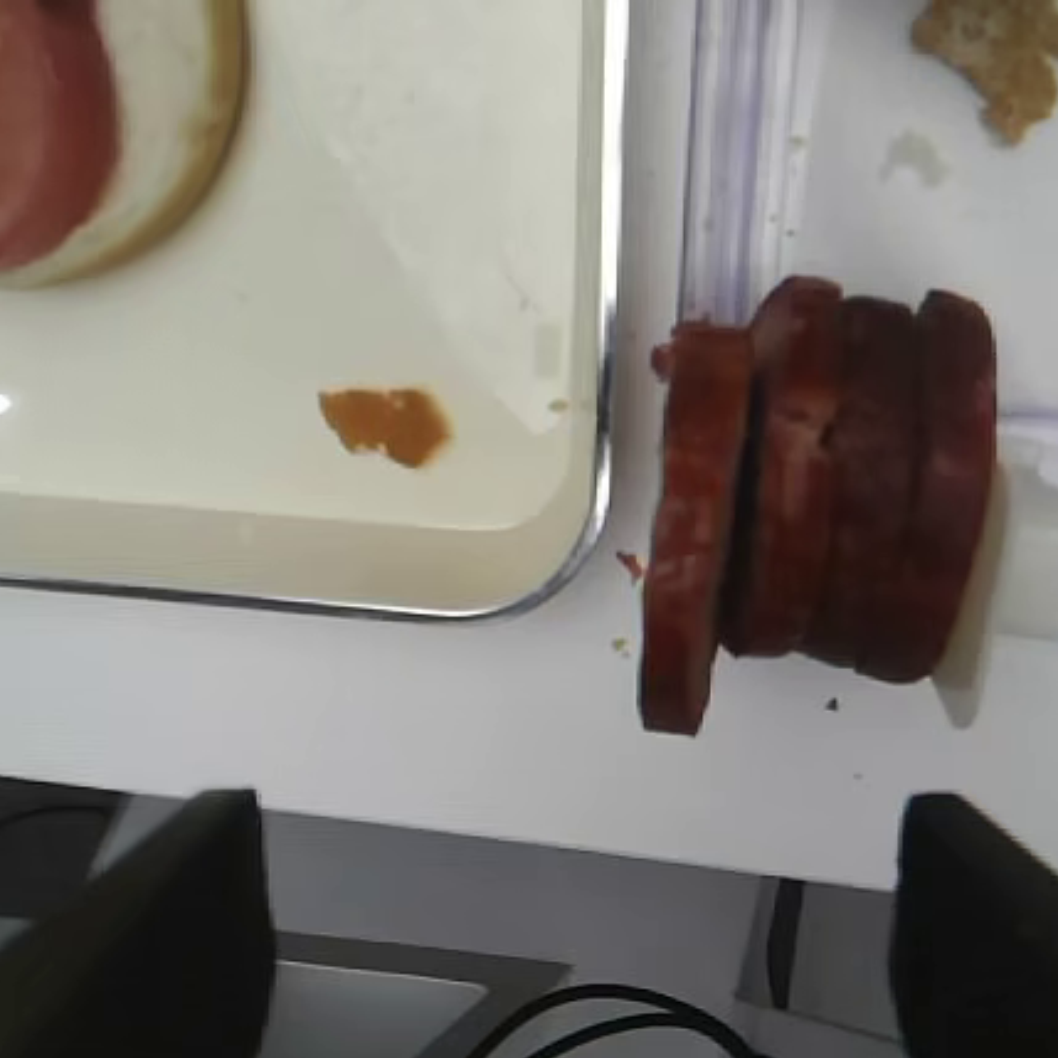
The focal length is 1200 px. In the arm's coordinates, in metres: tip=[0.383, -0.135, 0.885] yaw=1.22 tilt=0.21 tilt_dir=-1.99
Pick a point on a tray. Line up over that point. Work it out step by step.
Tray: at (593, 319)
Where the gripper would land: (652, 680)
Error right in the image ≈ -0.024 m
Error up in the image ≈ 0.035 m
Image right, in the arm's axes = (cos(yaw), sin(yaw)) = (cos(1.22), sin(1.22)) = (0.344, 0.939)
Image up, in the arm's axes = (-sin(yaw), cos(yaw)) = (-0.939, 0.344)
Move = error right · image right + error up · image up = -0.024 · (0.344, 0.939) + 0.035 · (-0.939, 0.344) = (-0.041, -0.010) m
Target = tip + move = (0.383, -0.135) + (-0.041, -0.010) = (0.342, -0.145) m
Distance to move = √((-0.041)² + (-0.010)²) = 0.042 m
Lined up before the move (within 0.02 m)? 0.042 ≥ 0.02, so no
